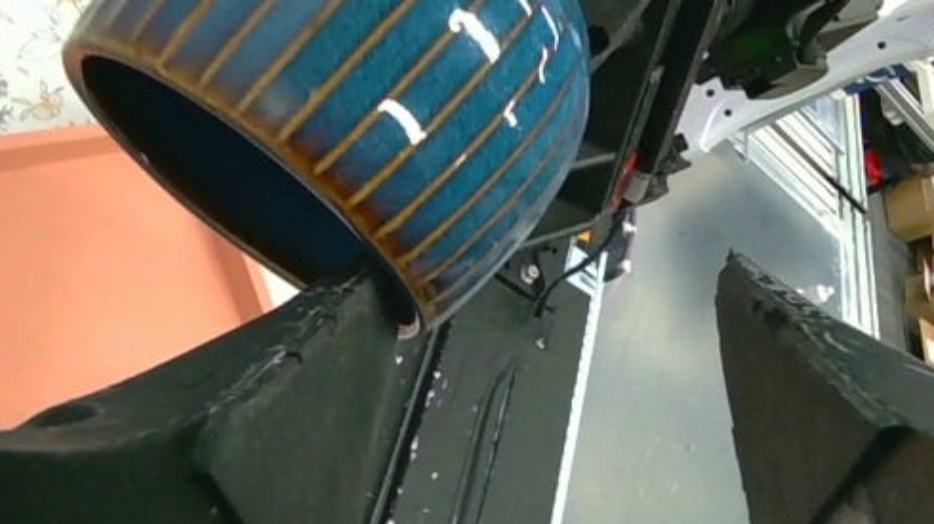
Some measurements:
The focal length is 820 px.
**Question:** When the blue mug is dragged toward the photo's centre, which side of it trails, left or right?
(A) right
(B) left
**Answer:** B

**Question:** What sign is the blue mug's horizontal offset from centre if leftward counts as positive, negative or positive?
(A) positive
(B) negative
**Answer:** A

